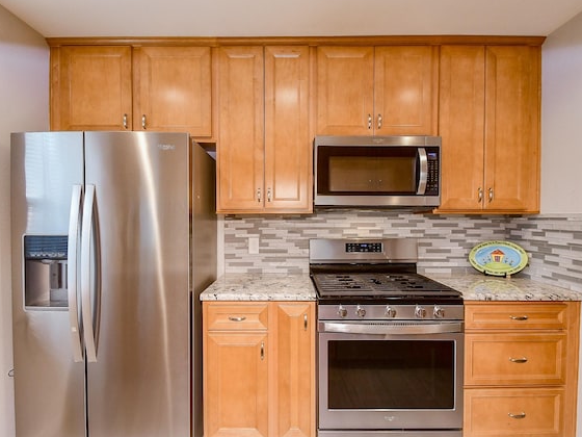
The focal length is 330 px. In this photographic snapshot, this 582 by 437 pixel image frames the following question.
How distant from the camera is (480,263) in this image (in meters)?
2.39

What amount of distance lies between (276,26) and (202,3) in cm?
45

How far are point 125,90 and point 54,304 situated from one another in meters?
1.31

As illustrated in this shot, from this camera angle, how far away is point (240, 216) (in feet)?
7.81

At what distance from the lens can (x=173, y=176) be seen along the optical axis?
5.20 feet

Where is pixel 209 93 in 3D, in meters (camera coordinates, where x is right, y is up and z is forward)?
(-0.52, 0.79, 2.05)

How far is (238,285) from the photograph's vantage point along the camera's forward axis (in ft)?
6.54

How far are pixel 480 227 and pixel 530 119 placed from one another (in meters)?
0.77

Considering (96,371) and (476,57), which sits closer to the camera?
(96,371)

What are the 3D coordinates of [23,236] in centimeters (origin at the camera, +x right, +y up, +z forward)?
(-131, -9, 154)

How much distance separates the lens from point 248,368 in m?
1.79

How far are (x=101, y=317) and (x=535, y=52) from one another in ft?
9.71

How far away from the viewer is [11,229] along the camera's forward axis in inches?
60.9

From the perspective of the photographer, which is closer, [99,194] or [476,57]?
[99,194]

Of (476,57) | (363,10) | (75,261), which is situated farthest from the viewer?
(476,57)

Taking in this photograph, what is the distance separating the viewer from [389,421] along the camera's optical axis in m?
1.81

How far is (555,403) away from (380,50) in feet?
7.45

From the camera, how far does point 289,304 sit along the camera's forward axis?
5.94 ft

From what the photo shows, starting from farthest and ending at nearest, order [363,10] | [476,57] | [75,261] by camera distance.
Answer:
[476,57], [363,10], [75,261]

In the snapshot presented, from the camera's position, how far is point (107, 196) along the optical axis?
60.8 inches

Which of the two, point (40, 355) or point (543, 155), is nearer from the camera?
point (40, 355)

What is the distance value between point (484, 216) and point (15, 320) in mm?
2970

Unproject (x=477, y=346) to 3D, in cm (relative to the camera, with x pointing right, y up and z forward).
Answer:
(102, -71, 186)
